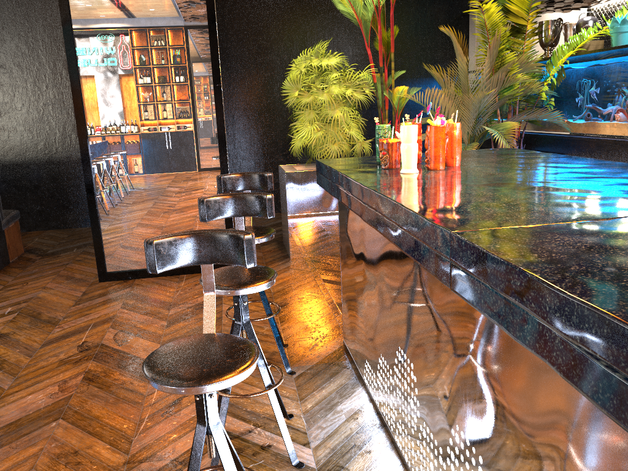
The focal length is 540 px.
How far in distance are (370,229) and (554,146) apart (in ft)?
13.5

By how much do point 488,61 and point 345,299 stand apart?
347cm

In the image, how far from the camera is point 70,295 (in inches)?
183

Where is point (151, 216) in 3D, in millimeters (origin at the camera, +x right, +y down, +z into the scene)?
(-1475, -176, 4946)

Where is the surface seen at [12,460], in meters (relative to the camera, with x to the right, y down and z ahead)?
(-1.34, 1.00, 2.42)

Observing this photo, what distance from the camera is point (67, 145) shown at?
286 inches

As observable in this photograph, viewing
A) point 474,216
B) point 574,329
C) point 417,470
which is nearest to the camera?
point 574,329

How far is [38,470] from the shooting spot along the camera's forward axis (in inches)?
92.1

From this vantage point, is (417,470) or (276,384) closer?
(417,470)

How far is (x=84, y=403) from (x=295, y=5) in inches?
238

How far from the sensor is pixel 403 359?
84.4 inches

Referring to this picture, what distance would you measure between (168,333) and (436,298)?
2.50m

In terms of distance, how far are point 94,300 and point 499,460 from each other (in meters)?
3.85

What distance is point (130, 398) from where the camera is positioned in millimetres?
2898

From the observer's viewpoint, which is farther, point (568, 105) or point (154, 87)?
point (568, 105)

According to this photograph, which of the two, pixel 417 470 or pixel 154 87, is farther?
pixel 154 87

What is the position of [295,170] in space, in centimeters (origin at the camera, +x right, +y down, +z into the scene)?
(-19, -65, 541)

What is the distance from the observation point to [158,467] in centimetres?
232

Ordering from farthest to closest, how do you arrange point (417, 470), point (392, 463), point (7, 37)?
point (7, 37) > point (392, 463) > point (417, 470)

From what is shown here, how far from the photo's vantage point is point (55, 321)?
13.4 feet

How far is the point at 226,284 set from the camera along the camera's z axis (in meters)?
2.13

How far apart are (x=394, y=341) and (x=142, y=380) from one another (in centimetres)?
160

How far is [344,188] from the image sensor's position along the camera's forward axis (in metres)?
2.44
